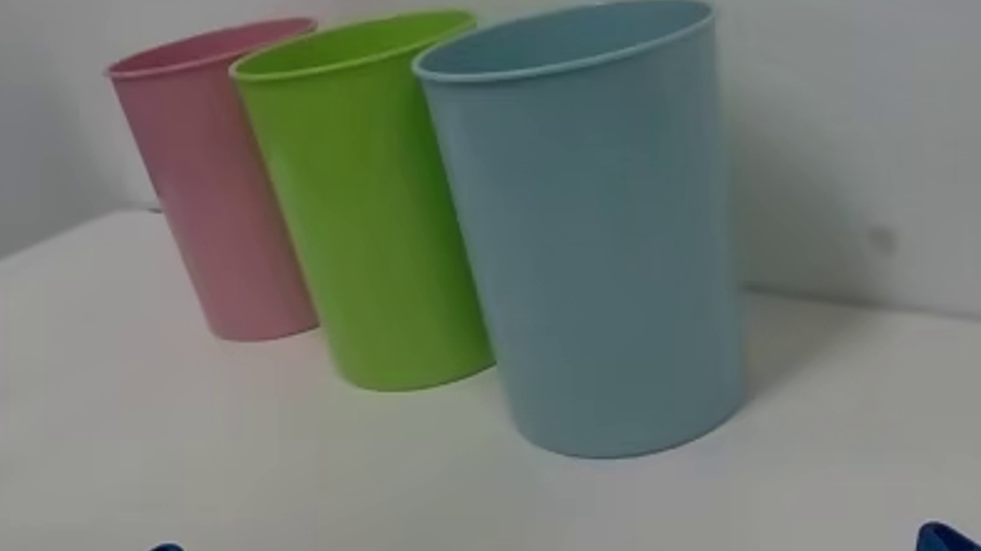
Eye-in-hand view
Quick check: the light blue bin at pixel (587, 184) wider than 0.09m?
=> yes
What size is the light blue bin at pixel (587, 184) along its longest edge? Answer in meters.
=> 0.27m
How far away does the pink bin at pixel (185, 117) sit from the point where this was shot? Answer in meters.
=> 0.70m
